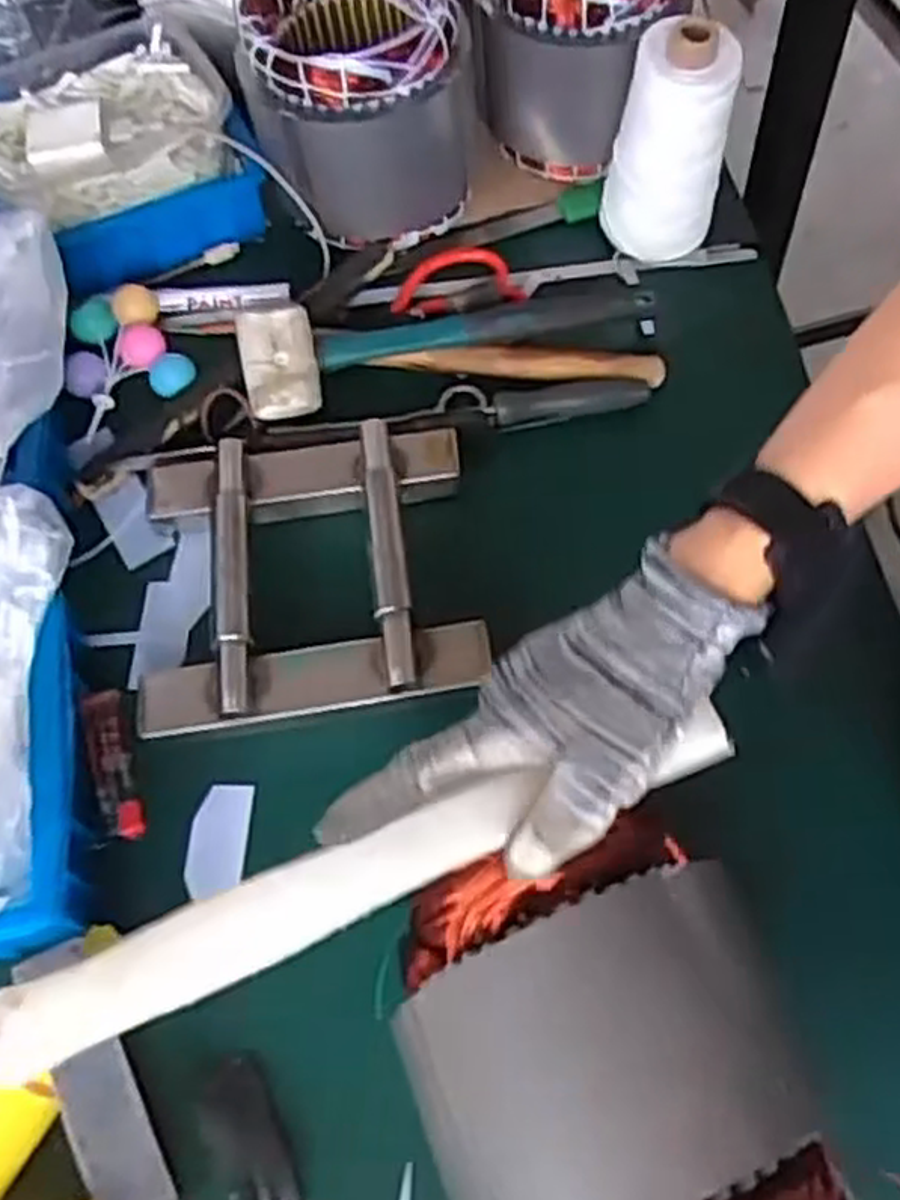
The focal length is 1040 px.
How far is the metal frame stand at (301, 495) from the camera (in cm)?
62.0
